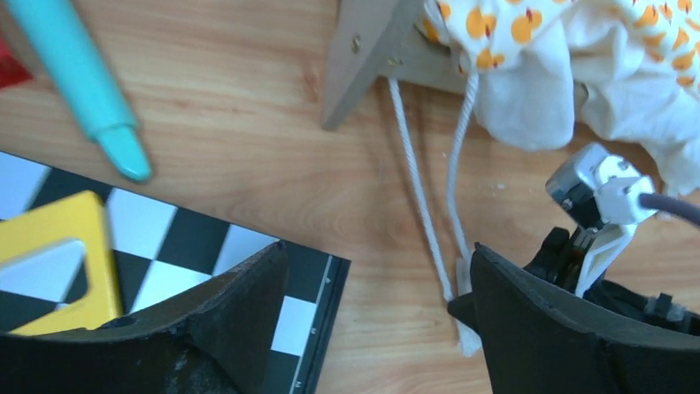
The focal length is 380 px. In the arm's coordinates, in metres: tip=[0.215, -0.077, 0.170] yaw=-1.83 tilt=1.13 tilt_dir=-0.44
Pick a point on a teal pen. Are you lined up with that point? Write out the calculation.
Teal pen: pixel (42, 11)
Spot straight below the gripper: (310, 266)
Offset right in the picture ≈ -0.176 m
Offset up in the picture ≈ 0.152 m
Picture right, in the arm's axes = (cos(yaw), sin(yaw)) = (cos(-1.83), sin(-1.83)) = (-0.256, -0.967)
Picture up, in the arm's axes = (-sin(yaw), cos(yaw)) = (0.967, -0.256)
Move = offset right * picture right + offset up * picture up = -0.176 * (-0.256, -0.967) + 0.152 * (0.967, -0.256) = (0.192, 0.131) m
New position = tip + move = (0.215, -0.077) + (0.192, 0.131) = (0.407, 0.054) m
Distance to move = sqrt(0.192^2 + 0.131^2) = 0.232 m
Lined up (within 0.02 m)? 0.232 >= 0.02, so no
